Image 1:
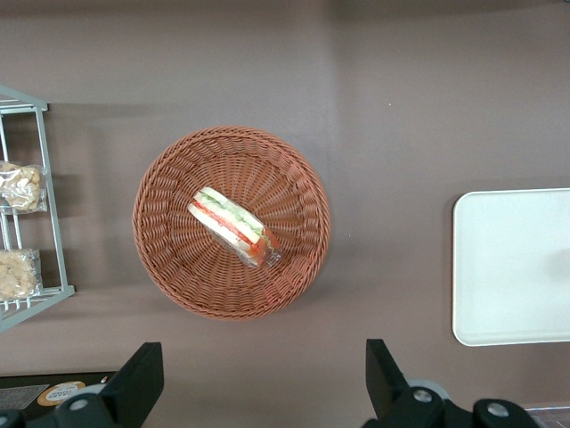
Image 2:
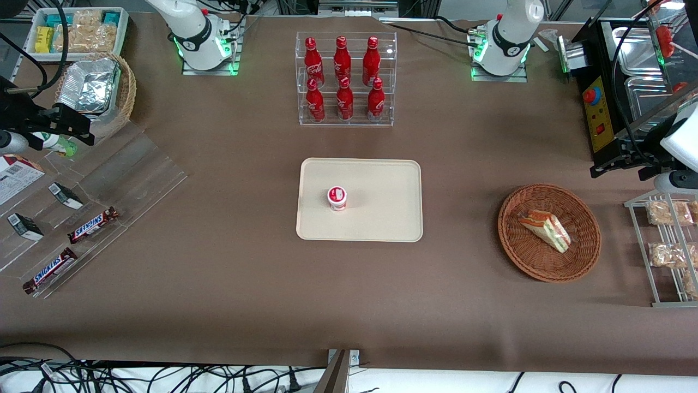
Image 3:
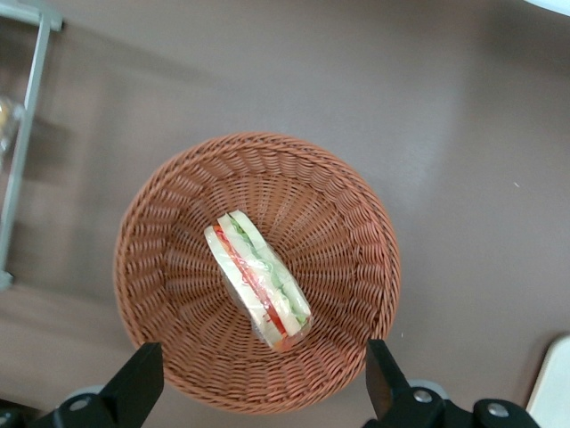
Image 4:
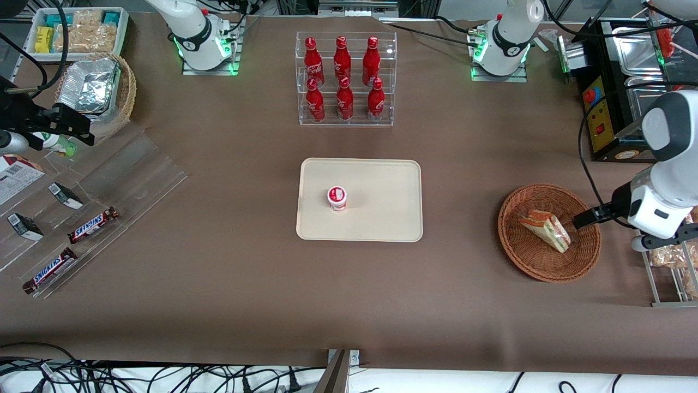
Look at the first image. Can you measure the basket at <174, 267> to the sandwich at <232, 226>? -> ~6.0 inches
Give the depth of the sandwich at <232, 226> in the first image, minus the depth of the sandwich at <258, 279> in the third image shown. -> 6.1 inches
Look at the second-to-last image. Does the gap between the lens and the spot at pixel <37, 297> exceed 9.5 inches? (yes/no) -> yes
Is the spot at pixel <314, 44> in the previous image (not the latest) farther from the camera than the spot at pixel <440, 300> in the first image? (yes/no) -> no
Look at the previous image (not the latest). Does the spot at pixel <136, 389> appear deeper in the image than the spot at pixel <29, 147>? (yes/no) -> no
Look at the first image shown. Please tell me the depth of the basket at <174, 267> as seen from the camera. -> ~21.8 inches
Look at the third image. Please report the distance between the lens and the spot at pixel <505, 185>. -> ~15.8 inches
